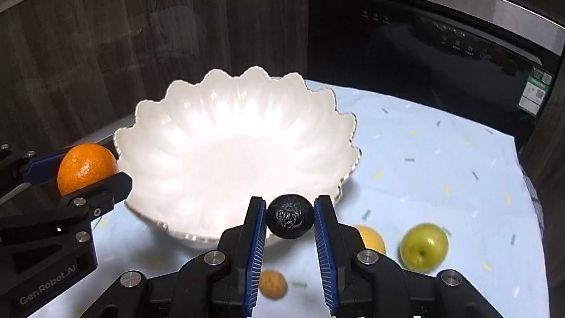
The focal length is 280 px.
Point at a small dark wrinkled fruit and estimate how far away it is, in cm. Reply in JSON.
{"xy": [290, 217], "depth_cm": 11.2}
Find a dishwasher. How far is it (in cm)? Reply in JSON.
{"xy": [430, 45], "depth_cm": 47.9}
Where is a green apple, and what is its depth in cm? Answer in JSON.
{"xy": [424, 247], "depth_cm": 21.5}
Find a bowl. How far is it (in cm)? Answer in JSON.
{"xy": [234, 149], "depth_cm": 36.9}
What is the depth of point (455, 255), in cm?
23.6
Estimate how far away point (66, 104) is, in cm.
40.8
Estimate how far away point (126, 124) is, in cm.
52.7
